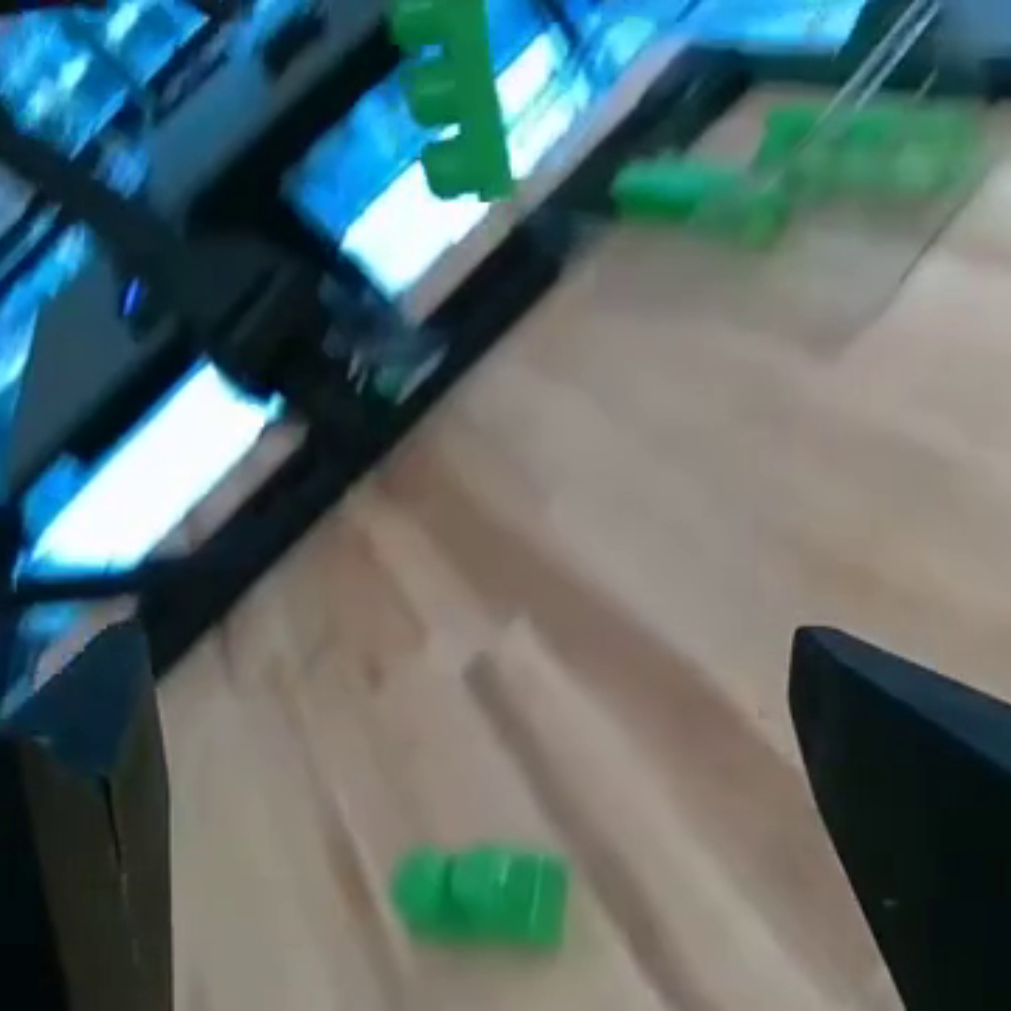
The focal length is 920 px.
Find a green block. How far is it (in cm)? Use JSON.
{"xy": [478, 897], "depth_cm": 33.3}
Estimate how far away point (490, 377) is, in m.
0.619
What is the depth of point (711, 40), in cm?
65.4
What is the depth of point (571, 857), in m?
0.360
